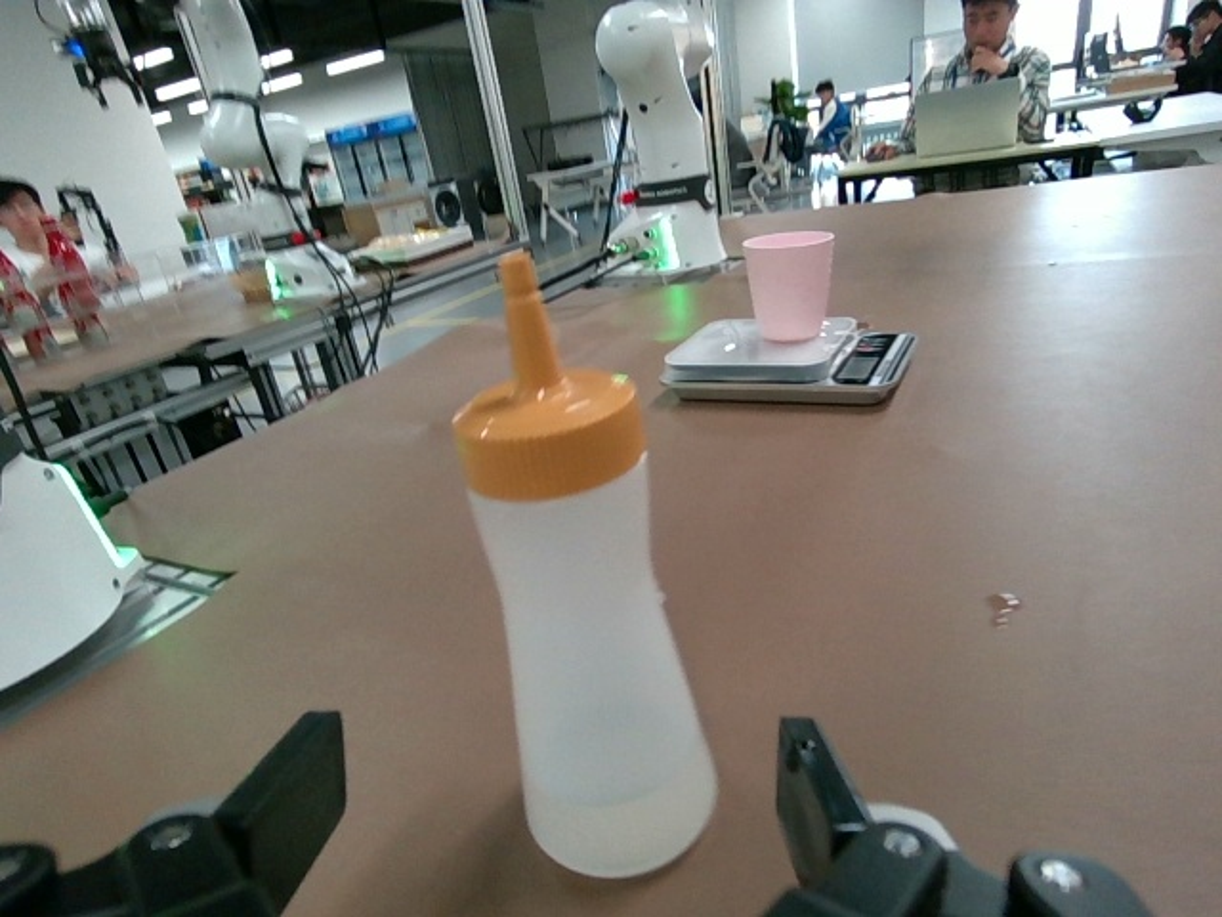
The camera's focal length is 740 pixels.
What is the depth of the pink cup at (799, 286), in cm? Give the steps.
True size ≈ 6.5 cm
Edge pixels: (751, 286), (829, 286)
Size in the image = 829 - 751 = 78 px
Depth = focal length * true size / size in the image = 740 * 6.5 / 78 = 61.7 cm
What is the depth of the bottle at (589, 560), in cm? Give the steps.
True size ≈ 4.6 cm
Edge pixels: (495, 580), (648, 549)
Size in the image = sqrt((648 - 495)^2 + (580 - 549)^2) = 156 px
Depth = focal length * true size / size in the image = 740 * 4.6 / 156 = 21.8 cm
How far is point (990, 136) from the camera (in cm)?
244.1
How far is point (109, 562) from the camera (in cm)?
47.0
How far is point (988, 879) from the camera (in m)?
0.102
